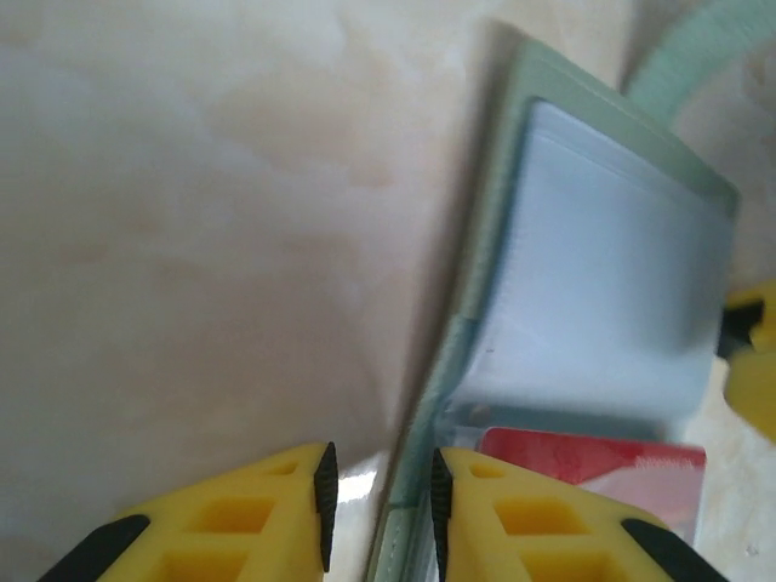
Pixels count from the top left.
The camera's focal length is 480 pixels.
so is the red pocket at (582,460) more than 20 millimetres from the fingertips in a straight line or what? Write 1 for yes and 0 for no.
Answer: 1
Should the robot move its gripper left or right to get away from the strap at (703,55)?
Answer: Left.
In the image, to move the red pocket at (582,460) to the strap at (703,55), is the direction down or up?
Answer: Up.
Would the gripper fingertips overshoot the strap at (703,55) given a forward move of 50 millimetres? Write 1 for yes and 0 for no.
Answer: 0
